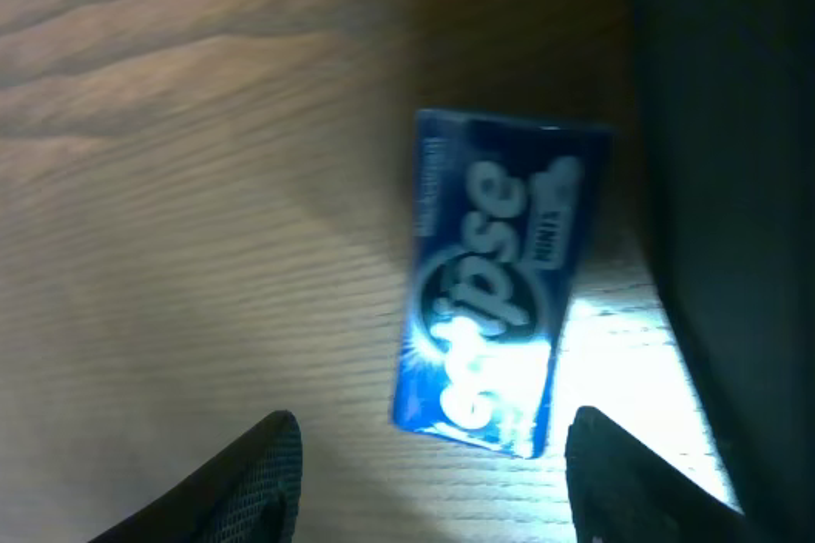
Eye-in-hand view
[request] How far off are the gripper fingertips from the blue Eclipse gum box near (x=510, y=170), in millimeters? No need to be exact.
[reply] 55
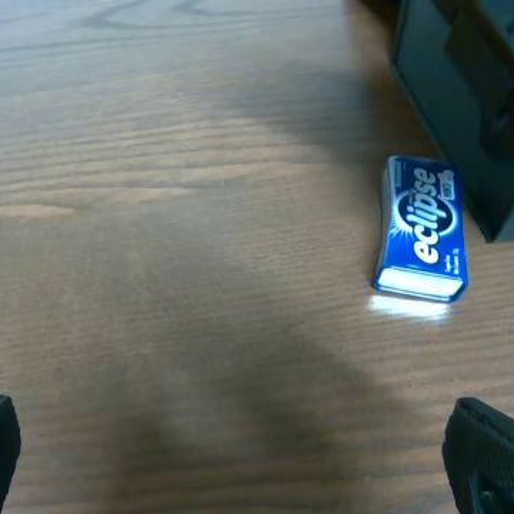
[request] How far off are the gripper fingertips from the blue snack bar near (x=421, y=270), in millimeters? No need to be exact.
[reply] 150
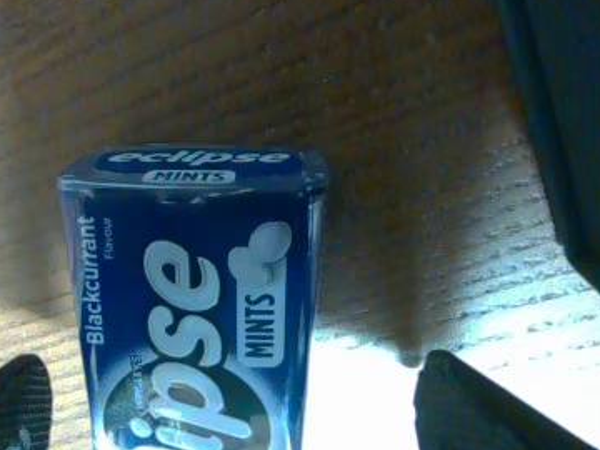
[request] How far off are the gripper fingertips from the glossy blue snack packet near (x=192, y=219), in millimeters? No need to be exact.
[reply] 38
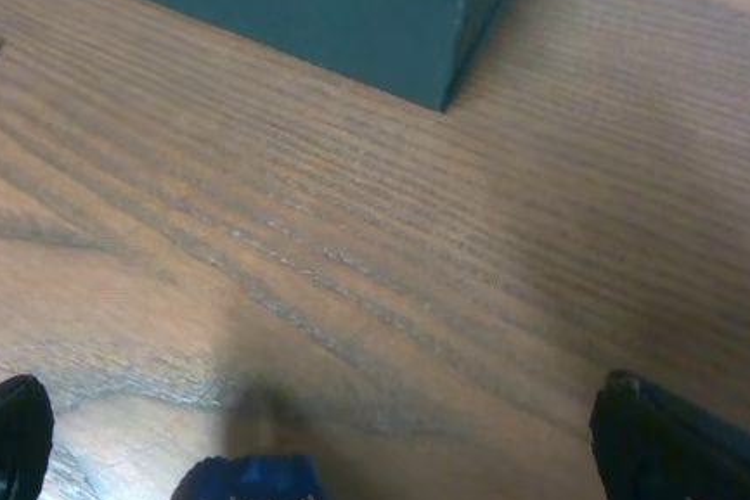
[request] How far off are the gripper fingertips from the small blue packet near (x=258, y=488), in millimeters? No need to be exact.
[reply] 37
